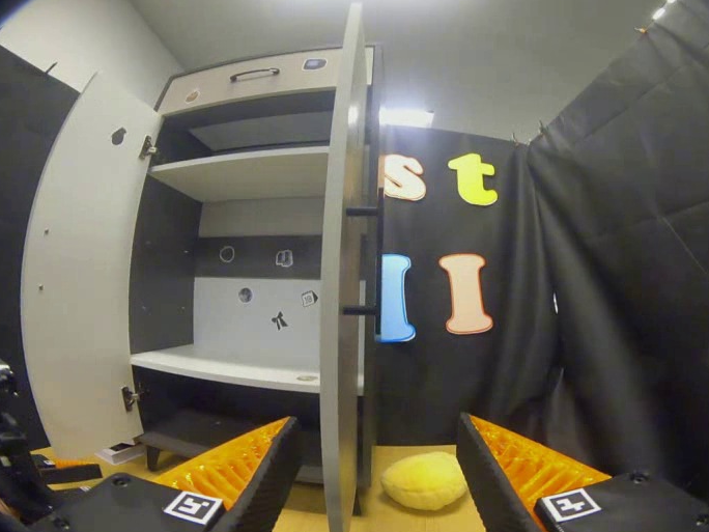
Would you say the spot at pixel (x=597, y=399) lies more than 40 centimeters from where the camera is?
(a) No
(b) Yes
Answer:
b
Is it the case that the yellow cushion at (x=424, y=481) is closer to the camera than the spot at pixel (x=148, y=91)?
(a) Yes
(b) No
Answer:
a
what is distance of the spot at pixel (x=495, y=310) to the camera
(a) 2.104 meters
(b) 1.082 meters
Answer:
b
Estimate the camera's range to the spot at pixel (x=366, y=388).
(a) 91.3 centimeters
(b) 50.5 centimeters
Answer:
b
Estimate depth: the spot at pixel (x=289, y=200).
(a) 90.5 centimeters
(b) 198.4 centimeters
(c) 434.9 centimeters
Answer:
a
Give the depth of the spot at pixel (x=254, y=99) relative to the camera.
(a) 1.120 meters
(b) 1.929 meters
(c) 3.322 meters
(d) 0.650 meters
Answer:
d
